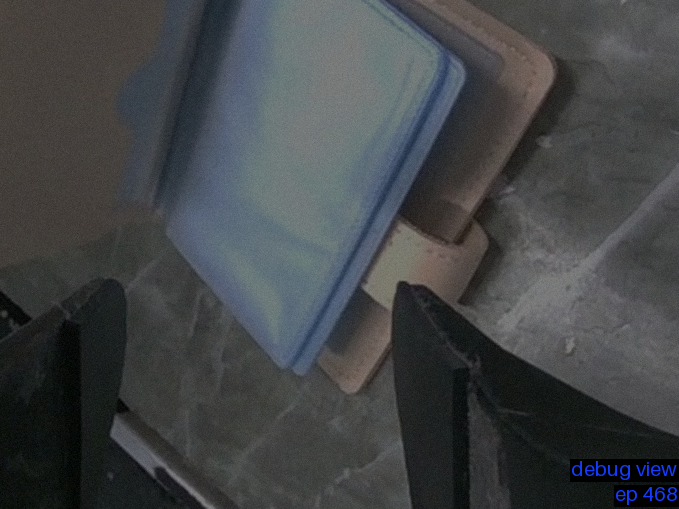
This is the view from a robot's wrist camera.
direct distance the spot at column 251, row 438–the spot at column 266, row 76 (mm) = 116
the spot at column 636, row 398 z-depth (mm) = 172
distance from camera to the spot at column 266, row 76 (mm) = 191
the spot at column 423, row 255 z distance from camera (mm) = 183
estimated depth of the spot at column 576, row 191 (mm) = 169
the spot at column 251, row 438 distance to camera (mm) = 253
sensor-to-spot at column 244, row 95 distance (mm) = 197
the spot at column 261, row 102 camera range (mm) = 194
